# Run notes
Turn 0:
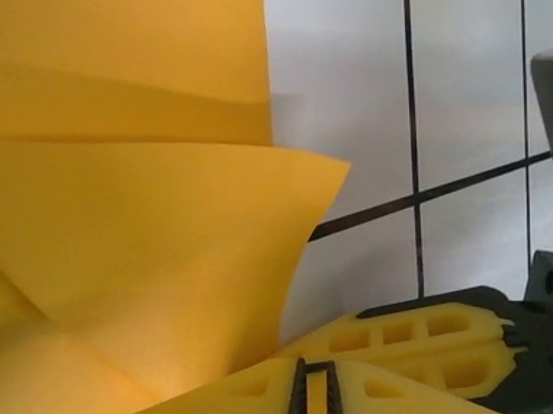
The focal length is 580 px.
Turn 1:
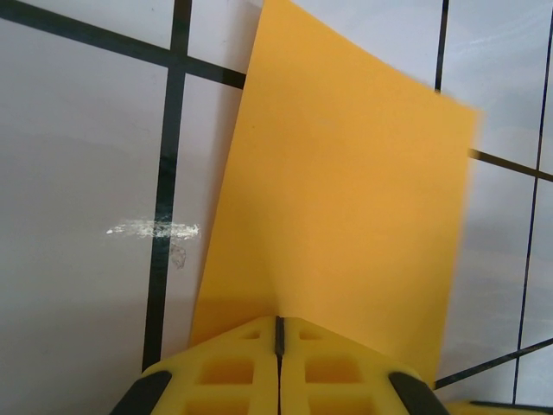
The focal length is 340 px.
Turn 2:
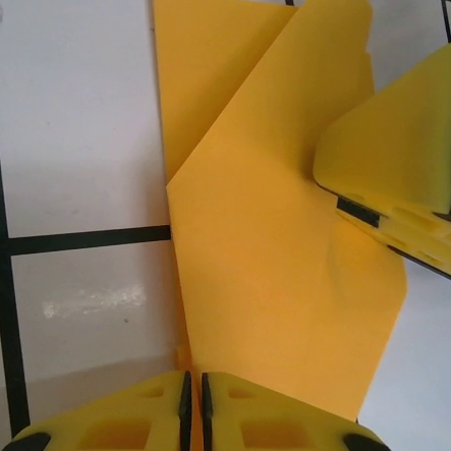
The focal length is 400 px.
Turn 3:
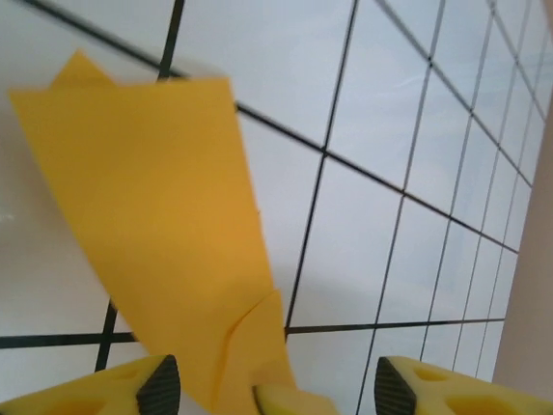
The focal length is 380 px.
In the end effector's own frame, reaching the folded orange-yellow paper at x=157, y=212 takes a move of 4cm left, 2cm up and 6cm forward.
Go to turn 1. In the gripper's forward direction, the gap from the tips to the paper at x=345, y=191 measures 3cm.
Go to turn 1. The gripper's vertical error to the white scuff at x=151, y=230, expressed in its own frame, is 3cm up.
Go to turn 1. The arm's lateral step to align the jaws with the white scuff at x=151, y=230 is 3cm left.
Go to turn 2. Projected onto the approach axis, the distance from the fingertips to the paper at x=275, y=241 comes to 3cm.
